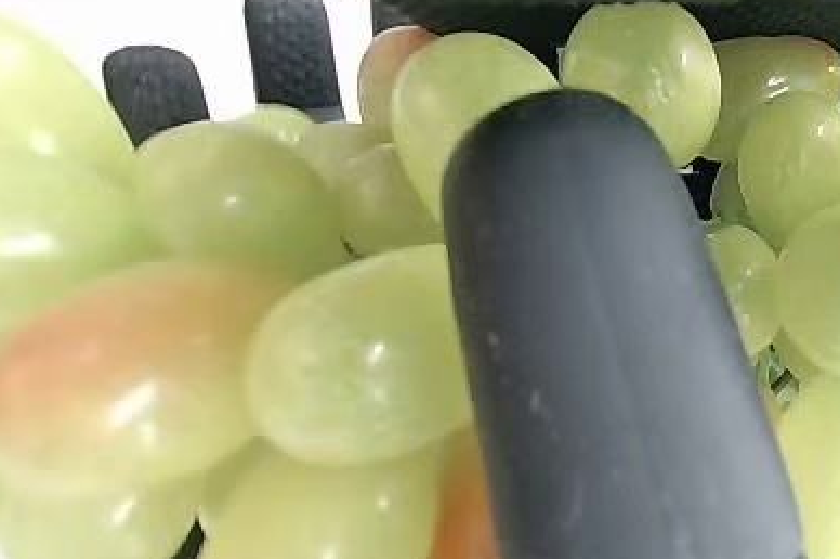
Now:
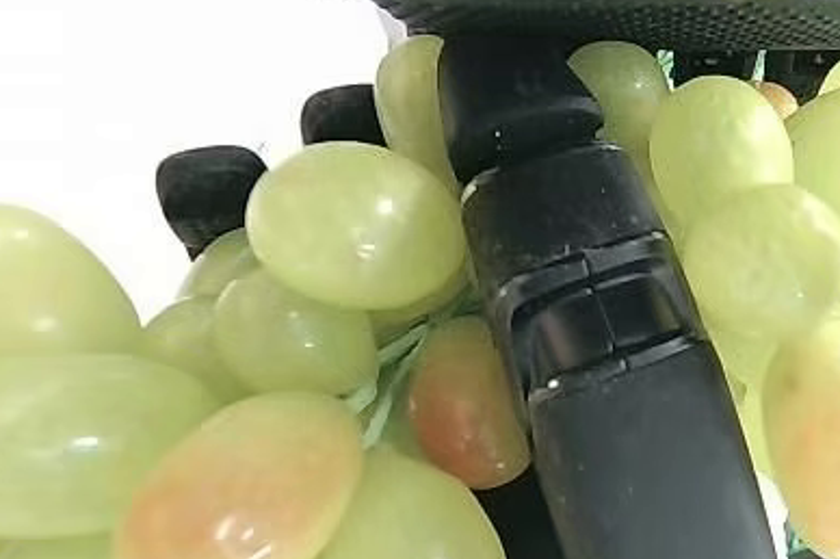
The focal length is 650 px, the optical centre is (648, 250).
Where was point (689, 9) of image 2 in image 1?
on the gripper
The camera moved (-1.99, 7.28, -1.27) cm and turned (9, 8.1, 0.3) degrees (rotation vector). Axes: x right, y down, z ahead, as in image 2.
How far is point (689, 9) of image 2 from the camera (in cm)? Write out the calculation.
In image 1: it moves with the camera, so can't triangulate
Depth ≈ 7.4 cm
